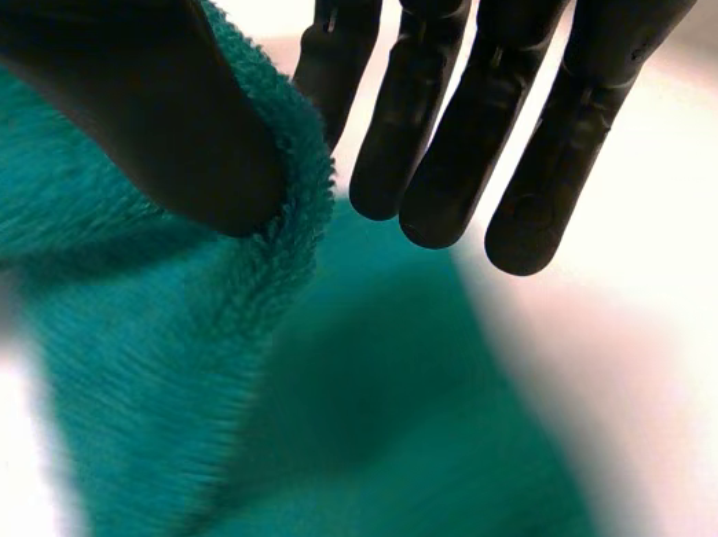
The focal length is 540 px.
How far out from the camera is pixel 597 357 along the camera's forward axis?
0.714 ft

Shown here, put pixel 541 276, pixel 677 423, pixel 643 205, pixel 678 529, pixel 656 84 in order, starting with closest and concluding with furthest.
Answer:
1. pixel 678 529
2. pixel 677 423
3. pixel 541 276
4. pixel 643 205
5. pixel 656 84

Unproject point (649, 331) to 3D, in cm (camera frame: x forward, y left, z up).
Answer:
(23.2, -12.4, -2.7)

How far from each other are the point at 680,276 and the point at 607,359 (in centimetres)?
8.0

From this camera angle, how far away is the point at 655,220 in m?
0.301

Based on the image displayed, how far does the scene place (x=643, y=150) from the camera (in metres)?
0.372

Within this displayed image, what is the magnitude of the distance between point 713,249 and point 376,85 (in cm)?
25.0

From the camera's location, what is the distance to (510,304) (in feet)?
0.773

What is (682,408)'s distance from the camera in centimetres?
20.2

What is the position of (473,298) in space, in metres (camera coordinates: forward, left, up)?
(0.235, -0.050, -0.013)

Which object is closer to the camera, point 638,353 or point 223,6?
point 638,353

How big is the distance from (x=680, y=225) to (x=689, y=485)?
0.170 meters

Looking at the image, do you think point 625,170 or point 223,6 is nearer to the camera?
point 625,170

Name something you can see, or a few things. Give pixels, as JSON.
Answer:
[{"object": "towel", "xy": [264, 456]}]

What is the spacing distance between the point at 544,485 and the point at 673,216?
0.204m

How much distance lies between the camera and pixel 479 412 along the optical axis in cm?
19.4

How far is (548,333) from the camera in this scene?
225 mm

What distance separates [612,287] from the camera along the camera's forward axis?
0.826 ft
